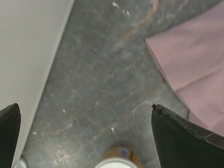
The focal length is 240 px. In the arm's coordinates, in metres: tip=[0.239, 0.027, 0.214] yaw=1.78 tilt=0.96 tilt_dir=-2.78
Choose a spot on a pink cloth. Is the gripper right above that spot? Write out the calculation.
Pink cloth: pixel (222, 74)
Going straight down, the gripper lands at: (116, 104)
Error right in the picture ≈ 0.132 m
Error up in the picture ≈ 0.037 m
Picture right, in the arm's axes = (cos(yaw), sin(yaw)) = (cos(1.78), sin(1.78)) = (-0.208, 0.978)
Picture up, in the arm's axes = (-sin(yaw), cos(yaw)) = (-0.978, -0.208)
Move = error right × picture right + error up × picture up = 0.132 × (-0.208, 0.978) + 0.037 × (-0.978, -0.208) = (-0.064, 0.121) m
Goal = tip + move = (0.239, 0.027) + (-0.064, 0.121) = (0.175, 0.148) m
Distance to move = √((-0.064)² + 0.121²) = 0.137 m
Lined up (within 0.02 m)? 0.137 ≥ 0.02, so no
